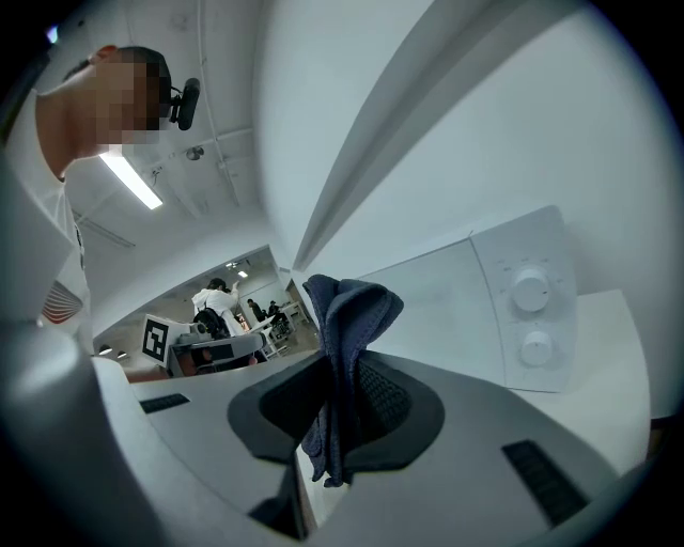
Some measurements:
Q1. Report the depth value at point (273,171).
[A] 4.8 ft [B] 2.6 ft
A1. A

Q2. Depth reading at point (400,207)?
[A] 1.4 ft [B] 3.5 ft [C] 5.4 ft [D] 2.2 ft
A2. D

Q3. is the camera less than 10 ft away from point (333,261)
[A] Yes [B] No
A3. A

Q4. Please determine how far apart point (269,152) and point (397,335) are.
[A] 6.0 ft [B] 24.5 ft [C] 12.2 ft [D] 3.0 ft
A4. A

